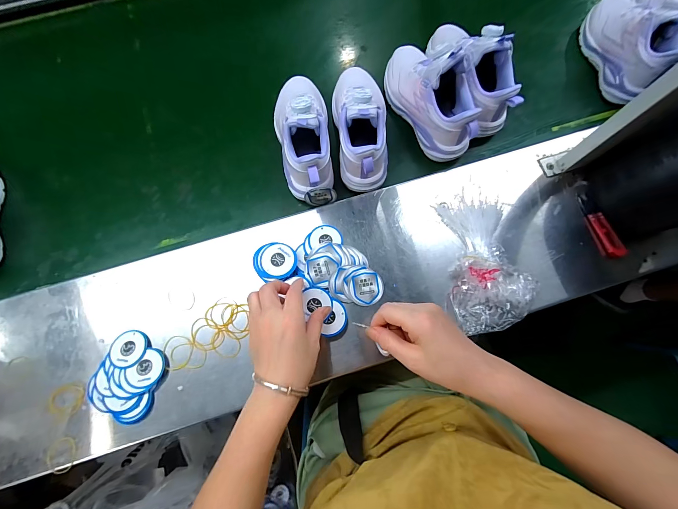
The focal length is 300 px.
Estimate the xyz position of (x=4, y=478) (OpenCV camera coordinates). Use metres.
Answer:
(-0.403, 0.270, 0.357)

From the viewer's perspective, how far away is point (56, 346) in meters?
0.407

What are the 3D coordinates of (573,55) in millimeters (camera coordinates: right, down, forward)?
(444, -375, 559)

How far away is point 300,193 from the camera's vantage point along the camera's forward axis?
456 millimetres

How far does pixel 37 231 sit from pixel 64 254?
0.075m

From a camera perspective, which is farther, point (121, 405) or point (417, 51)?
point (417, 51)

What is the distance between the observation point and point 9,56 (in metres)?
0.571

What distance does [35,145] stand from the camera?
506mm

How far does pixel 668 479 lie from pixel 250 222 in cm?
53.2

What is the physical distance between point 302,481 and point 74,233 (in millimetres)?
526

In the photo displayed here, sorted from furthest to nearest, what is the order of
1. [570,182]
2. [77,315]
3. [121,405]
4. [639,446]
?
[570,182], [77,315], [121,405], [639,446]

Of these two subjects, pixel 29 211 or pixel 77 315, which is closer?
pixel 77 315

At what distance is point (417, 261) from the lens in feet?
1.391

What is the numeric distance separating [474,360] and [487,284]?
14.9 centimetres

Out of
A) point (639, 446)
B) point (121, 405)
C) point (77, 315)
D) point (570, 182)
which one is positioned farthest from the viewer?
point (570, 182)

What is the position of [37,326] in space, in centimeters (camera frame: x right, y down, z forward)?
(-42.2, 10.1, 41.5)

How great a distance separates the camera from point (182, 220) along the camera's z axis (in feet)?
1.582

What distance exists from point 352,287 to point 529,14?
2.136 feet

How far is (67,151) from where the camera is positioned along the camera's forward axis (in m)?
0.502

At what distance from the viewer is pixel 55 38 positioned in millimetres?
565

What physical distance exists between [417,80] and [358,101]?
118 millimetres

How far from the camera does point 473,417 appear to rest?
388 mm

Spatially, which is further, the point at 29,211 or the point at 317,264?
the point at 29,211
